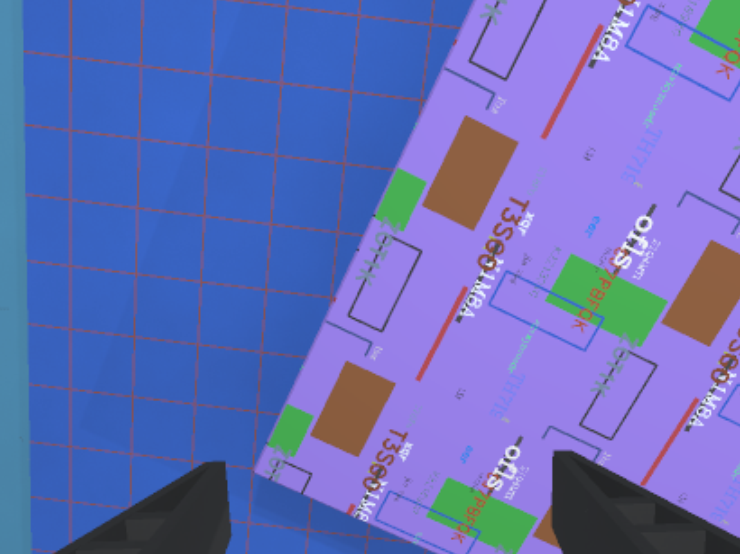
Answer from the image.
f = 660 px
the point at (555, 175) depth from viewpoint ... 20.7cm.
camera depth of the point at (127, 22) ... 23.6cm.
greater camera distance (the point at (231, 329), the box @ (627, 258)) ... The point at (231, 329).
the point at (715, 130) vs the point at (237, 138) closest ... The point at (715, 130).
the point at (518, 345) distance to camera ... 21.7cm.
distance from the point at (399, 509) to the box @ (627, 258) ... 11.6cm.
